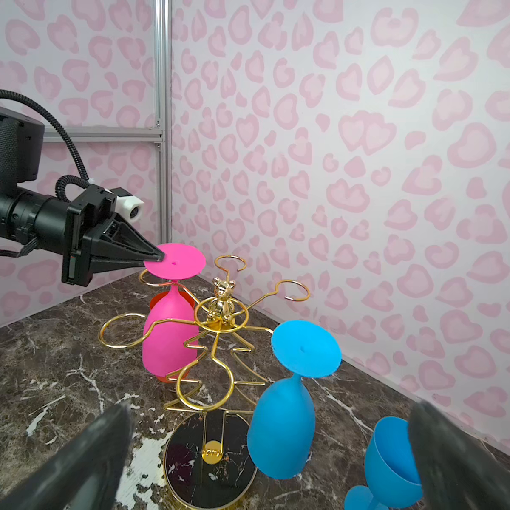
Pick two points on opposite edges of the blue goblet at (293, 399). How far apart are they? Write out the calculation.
Physical size: about 18.5 cm
Opposite edges: (274, 478), (312, 323)
Size in pixels = sqrt((312 - 274)^2 + (478 - 323)^2) = 160 px
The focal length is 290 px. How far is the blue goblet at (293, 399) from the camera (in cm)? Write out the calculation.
Depth = focal length * physical size / size in pixels = 290 * 18.5 / 160 = 33.5 cm
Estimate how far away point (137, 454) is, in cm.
47.5
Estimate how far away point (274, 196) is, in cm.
76.5
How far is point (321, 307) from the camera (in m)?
0.77
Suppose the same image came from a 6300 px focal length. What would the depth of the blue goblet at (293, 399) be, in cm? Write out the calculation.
Depth = focal length * physical size / size in pixels = 6300 * 18.5 / 160 = 728.4 cm
